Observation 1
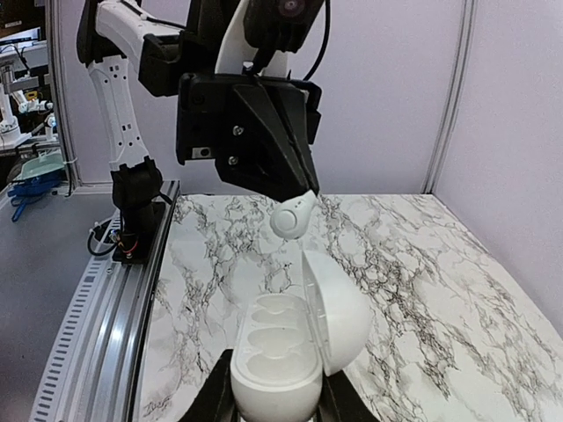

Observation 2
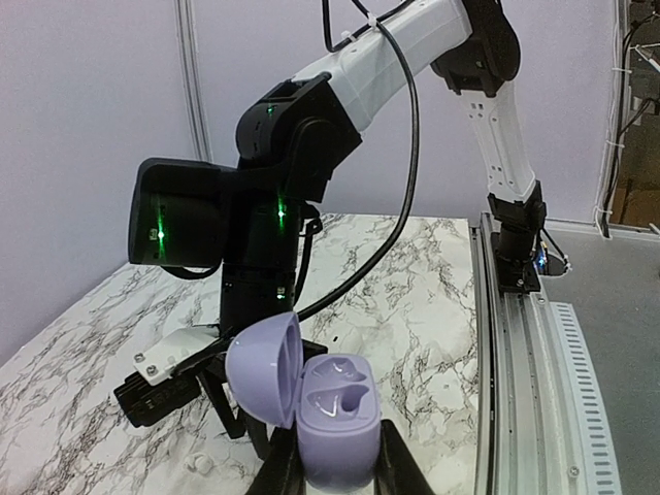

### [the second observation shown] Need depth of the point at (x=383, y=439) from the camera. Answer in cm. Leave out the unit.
7.9

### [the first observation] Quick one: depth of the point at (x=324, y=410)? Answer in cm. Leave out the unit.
6.9

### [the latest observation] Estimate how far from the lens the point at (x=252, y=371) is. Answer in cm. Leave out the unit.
8.0

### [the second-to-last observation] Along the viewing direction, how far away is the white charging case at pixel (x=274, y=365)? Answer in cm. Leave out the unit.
6.9

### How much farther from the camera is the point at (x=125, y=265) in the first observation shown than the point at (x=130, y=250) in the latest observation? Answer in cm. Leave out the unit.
29.4

